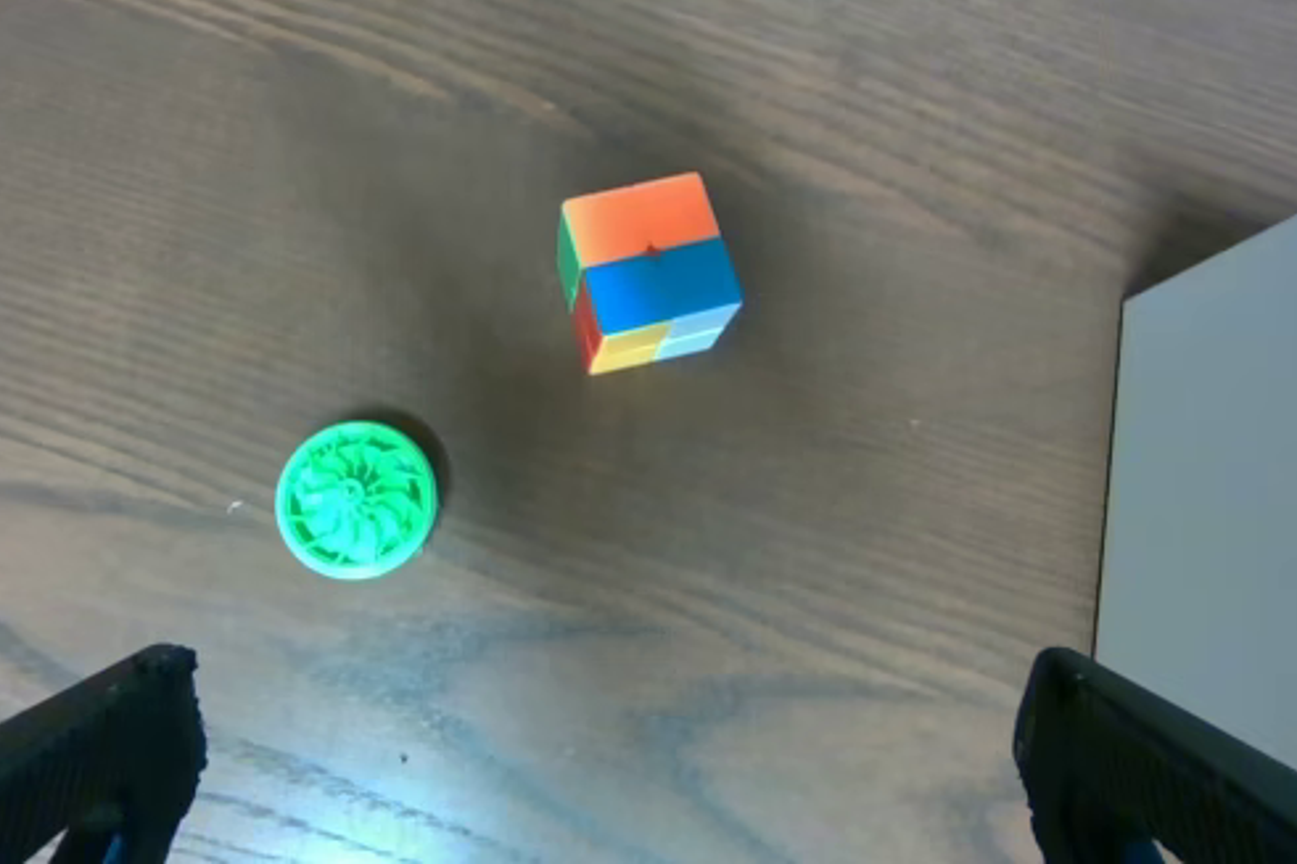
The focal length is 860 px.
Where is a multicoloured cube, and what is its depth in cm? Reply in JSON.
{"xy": [653, 294], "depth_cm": 28.0}
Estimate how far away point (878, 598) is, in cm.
31.3
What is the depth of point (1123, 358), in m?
0.34
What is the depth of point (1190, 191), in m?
0.37
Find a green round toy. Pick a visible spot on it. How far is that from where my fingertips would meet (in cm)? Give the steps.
Where the fingertips would meet: at (590, 693), depth ≈ 9.5 cm
Green round toy: at (360, 490), depth ≈ 28.0 cm
Forward = object depth - fingertip depth = 28.0 - 9.5 = 18.5 cm
Right of the fingertips ≈ -7.7 cm
Down from the fingertips ≈ -0.1 cm
Straight-line distance = √(forward² + right² + down²) = √(18.5² + (-7.7)² + (-0.1)²) = 20.0 cm
